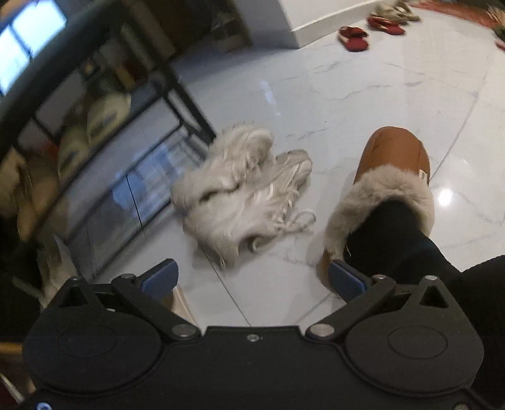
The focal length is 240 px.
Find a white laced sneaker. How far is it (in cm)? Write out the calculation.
Position in the image: (237, 153)
Endpoints: (183, 211), (261, 127)
Span in pixels = sqrt((261 - 183)**2 + (211 - 127)**2) = 115 px
Actual span ~ 23.3 cm
Depth = focal length * actual span / span in pixels = 240 * 23.3 / 115 = 48.6 cm
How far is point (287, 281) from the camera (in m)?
0.354
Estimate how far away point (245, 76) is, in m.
0.874
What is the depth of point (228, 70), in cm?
101.6
